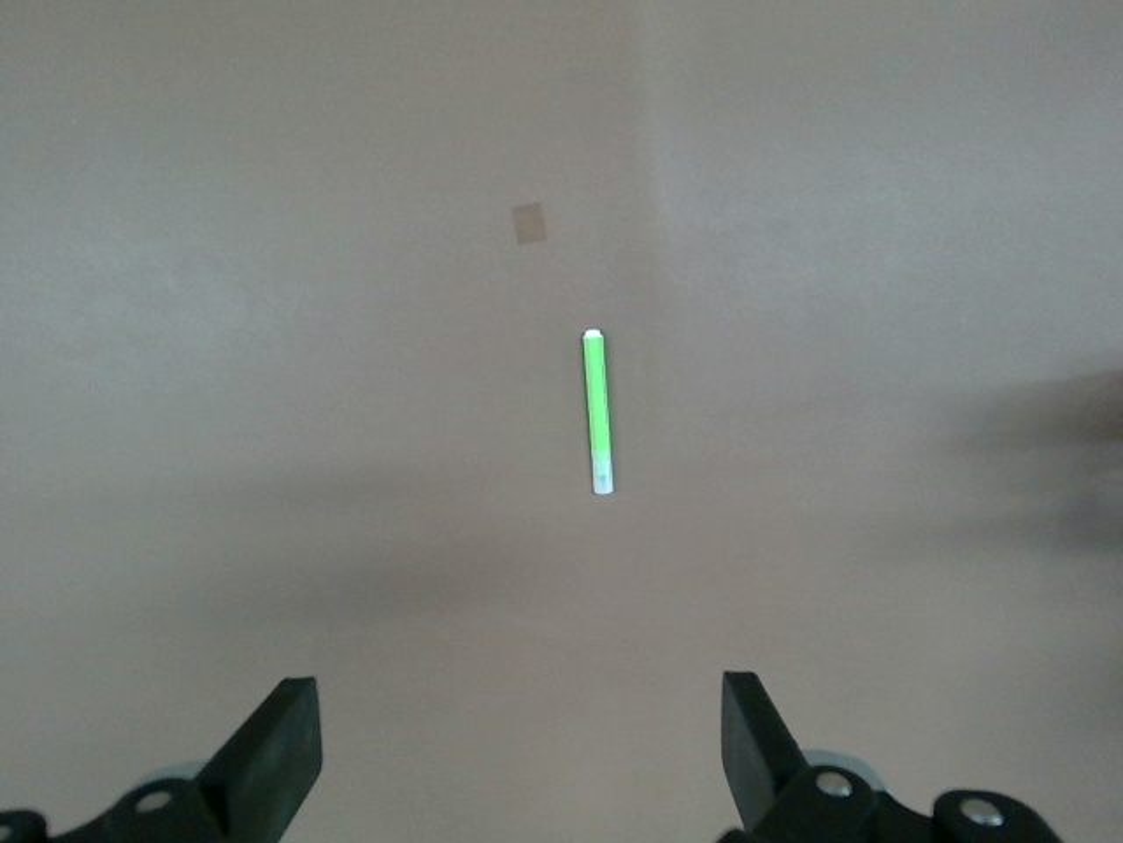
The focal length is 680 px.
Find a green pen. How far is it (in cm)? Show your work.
Pixel: (597, 413)
Edge pixels: (592, 329), (604, 493)
Span in the image = √((604 - 592)² + (493 - 329)²) = 164 px
True span ≈ 13.5 cm
Depth = focal length × true span / span in the image = 680 × 13.5 / 164 = 56.0 cm
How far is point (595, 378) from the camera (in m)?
0.547
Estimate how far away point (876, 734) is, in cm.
58.4
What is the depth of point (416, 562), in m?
0.575
